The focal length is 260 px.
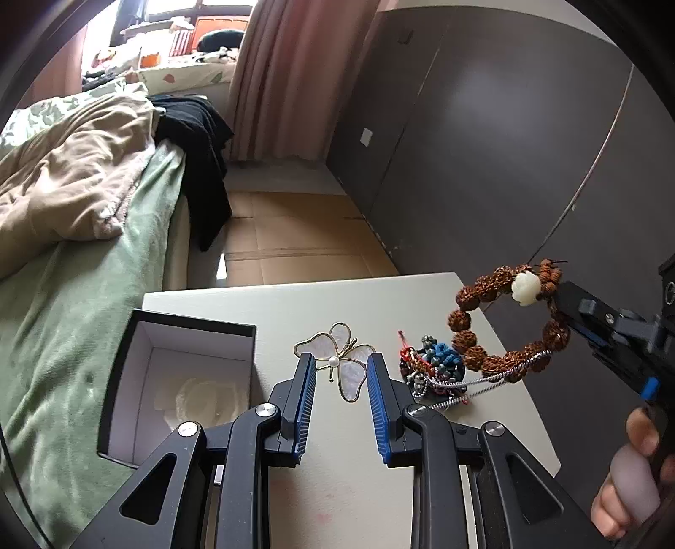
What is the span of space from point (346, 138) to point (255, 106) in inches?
22.11

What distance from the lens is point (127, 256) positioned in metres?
0.247

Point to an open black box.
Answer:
[182, 380]

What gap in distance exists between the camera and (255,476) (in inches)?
2.07

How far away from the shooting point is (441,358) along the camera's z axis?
25.0 cm

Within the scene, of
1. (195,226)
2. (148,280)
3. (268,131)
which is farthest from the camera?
(268,131)

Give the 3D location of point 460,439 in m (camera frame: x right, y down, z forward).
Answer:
(0.039, 0.047, 0.068)

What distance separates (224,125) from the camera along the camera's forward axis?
33.78 inches

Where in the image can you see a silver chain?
(477, 382)

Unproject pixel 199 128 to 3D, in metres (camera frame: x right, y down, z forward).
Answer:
(-0.385, -0.456, 0.534)

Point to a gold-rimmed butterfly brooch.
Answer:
(342, 363)

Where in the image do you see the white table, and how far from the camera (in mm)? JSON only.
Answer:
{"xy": [295, 304], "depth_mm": 274}

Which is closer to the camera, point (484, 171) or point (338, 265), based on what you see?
point (484, 171)

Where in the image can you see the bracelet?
[464,325]

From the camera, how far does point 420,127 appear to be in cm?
82.6

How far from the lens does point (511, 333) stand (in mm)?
609

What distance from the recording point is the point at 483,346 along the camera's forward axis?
1.001 ft

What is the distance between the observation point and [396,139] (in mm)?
962

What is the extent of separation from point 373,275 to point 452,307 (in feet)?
2.241

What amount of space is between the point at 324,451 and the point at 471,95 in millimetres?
976

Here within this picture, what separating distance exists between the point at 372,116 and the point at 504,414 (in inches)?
52.29

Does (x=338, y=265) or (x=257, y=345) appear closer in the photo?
(x=257, y=345)
